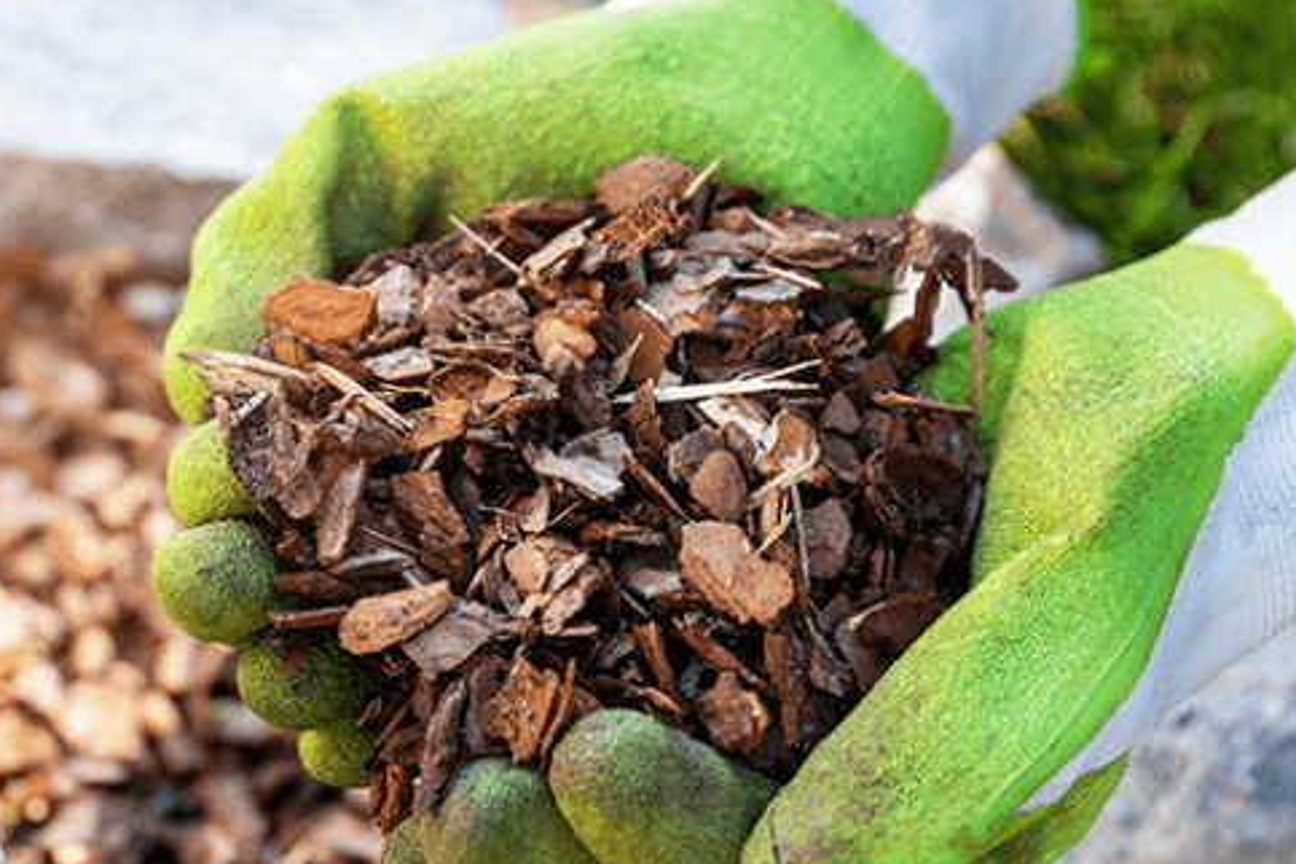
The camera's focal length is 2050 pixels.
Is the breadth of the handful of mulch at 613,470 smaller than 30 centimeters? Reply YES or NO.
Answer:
YES.
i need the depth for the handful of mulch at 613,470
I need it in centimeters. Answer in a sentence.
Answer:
The depth of the handful of mulch at 613,470 is 31.8 centimeters.
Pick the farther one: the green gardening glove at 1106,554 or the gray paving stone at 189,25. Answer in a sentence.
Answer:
Seen from the camera, of the green gardening glove at 1106,554 and the gray paving stone at 189,25 the further one is the gray paving stone.
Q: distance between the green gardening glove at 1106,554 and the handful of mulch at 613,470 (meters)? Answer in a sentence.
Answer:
Measured in 3D, the distance from the green gardening glove at 1106,554 to the handful of mulch at 613,470 is 0.074 meters.
